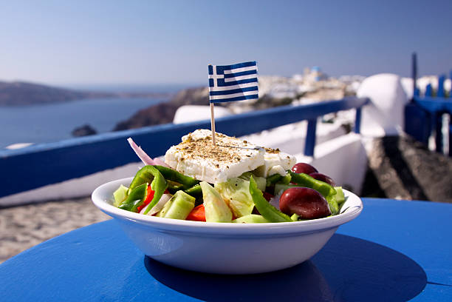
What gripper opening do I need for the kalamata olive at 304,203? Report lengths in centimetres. 1.8 centimetres
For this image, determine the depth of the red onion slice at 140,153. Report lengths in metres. 0.416 metres
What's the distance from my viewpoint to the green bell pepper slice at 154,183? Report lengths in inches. 14.8 inches
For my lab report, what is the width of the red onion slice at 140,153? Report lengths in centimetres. 0.5 centimetres
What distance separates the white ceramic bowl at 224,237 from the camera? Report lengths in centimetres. 33.8 centimetres
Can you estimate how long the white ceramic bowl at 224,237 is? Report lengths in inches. 5.9 inches
